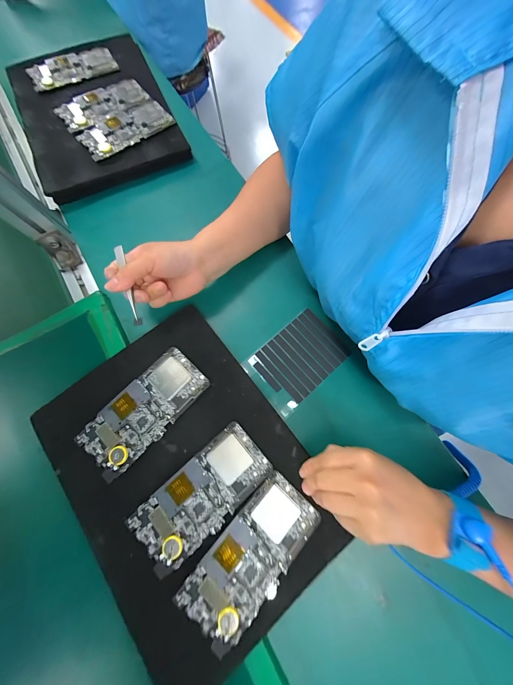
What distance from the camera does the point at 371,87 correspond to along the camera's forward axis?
0.505 feet

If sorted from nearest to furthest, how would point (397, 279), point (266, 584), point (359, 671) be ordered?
point (397, 279) → point (266, 584) → point (359, 671)

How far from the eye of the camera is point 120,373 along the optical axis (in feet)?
1.015

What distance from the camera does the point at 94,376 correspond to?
31.1cm

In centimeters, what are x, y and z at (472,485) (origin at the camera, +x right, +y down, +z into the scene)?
(25.8, 16.9, 29.1)

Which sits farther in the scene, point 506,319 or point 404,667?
point 404,667

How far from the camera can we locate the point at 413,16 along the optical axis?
11.8 centimetres

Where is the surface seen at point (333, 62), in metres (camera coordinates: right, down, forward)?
(0.055, -0.200, 0.168)

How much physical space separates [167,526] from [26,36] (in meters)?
1.053

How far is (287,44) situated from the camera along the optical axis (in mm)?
1526

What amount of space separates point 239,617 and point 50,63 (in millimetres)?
862

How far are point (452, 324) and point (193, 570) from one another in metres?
0.327

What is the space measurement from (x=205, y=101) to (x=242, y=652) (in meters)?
1.922

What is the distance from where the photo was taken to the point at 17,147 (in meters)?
0.421

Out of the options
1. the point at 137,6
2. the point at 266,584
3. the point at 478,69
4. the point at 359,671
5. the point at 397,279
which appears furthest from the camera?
the point at 137,6

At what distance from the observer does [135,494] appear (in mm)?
281

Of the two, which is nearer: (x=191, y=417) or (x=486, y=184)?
(x=486, y=184)

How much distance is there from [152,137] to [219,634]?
66.4 cm

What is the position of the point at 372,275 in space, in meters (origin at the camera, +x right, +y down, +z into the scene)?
(0.094, -0.054, 0.193)

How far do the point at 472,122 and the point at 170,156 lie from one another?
433 millimetres

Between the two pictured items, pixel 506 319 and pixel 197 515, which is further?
pixel 197 515

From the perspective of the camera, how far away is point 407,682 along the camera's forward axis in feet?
1.830

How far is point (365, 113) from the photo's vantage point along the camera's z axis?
0.164 meters
